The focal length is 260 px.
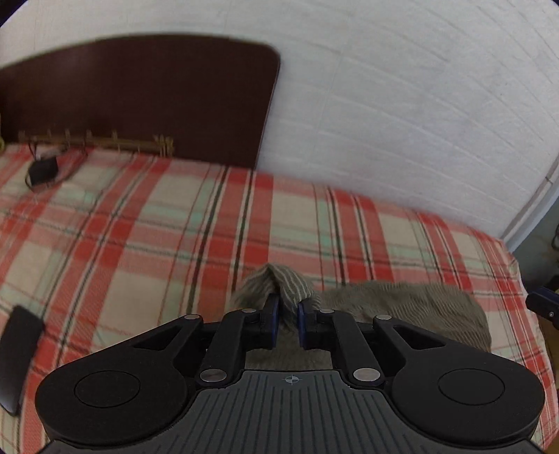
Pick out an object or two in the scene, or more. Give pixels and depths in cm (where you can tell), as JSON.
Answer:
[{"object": "dark wooden headboard", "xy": [140, 98], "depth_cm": 37.9}, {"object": "grey-brown striped garment", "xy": [402, 307]}, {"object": "red plaid bed", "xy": [175, 238], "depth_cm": 34.0}]

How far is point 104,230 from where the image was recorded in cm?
31.2

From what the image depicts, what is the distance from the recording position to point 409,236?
1.517ft

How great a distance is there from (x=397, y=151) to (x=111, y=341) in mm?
559

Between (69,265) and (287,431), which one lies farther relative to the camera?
(69,265)

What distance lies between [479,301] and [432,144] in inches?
12.84

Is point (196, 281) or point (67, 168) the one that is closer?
point (196, 281)

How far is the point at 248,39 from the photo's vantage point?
0.338 meters

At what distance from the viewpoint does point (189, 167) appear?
0.453 meters

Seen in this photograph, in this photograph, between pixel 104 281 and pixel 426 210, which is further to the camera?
pixel 426 210

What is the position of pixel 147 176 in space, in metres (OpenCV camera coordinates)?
(-0.250, -0.097, 0.410)

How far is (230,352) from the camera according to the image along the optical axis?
6.9cm

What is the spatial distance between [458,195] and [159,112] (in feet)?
2.216

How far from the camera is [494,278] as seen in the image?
0.450 meters

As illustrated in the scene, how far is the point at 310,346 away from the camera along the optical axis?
0.314 ft

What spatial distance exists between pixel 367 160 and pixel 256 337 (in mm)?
476

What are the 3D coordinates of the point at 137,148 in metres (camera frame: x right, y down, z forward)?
(-0.307, -0.167, 0.446)

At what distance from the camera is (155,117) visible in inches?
16.10
